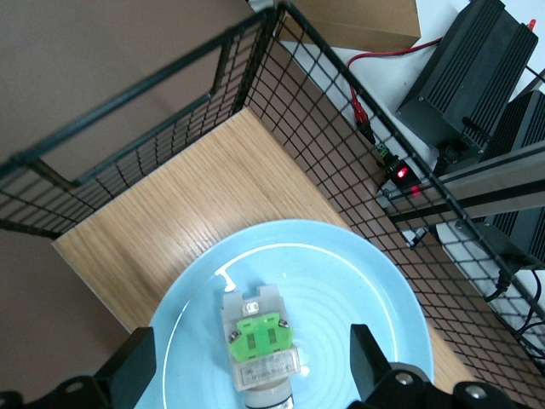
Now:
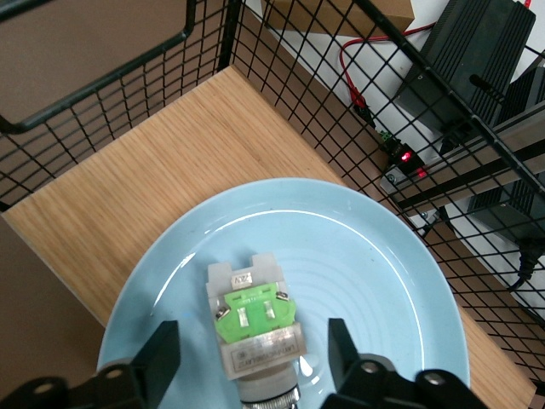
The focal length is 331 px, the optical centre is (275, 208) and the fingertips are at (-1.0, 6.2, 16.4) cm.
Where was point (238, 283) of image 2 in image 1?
[248, 311]
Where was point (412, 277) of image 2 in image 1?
[393, 303]
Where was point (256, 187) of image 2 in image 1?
[266, 227]
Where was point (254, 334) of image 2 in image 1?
[259, 355]
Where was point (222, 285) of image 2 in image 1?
[235, 312]
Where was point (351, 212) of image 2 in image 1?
[345, 247]
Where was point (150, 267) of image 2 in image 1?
[175, 294]
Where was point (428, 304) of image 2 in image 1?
[404, 327]
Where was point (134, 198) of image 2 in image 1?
[160, 230]
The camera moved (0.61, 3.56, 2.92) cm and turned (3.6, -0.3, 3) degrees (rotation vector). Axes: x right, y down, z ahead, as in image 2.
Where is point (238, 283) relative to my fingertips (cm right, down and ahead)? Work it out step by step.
In image 1: (248, 311)
Lens distortion: small
Corrected for the turn = (248, 311) rotated by (-3.6, 0.3, -3) degrees = (255, 336)
Disparity in y = 336 − 283 = 53 px
Pixels from centre = 336 − 208 = 128 px
Depth = (focal length × move down − pixels from centre × move ahead) ÷ disparity = (331 × 3.56 − 128 × 2.92) ÷ 53 = (1178.36 − 373.76) ÷ 53 = 804.6 ÷ 53 = 15.2 cm
Right of the camera = (x − centre x) × depth ÷ focal length = (238 − 275) × 15.2 ÷ 331 = -1.7 cm
Down from the camera = (y − centre y) × depth ÷ focal length = (283 − 208) × 15.2 ÷ 331 = 3.4 cm
From the fingertips = (right, down, depth) − fingertips = (-1.7, 3.4, 15.2) − (-1.0, 6.2, 16.4) = (-0.7, -2.8, -1.2) cm
If I closed now, would that point be between the fingertips? no
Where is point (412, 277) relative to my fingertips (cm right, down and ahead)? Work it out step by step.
In image 1: (393, 303)
Lens distortion: small
Corrected for the turn = (393, 303) rotated by (-3.6, 0.3, -3) degrees = (403, 320)
Disparity in y = 320 − 277 = 43 px
Pixels from centre = 320 − 208 = 112 px
Depth = (focal length × move down − pixels from centre × move ahead) ÷ disparity = (331 × 3.56 − 112 × 2.92) ÷ 43 = (1178.36 − 327.04) ÷ 43 = 851.32 ÷ 43 = 19.8 cm
Right of the camera = (x − centre x) × depth ÷ focal length = (412 − 275) × 19.8 ÷ 331 = 8.2 cm
Down from the camera = (y − centre y) × depth ÷ focal length = (277 − 208) × 19.8 ÷ 331 = 4.1 cm
From the fingertips = (right, down, depth) − fingertips = (8.2, 4.1, 19.8) − (-1.0, 6.2, 16.4) = (9.2, -2.1, 3.4) cm
If I closed now, would that point be between the fingertips? no
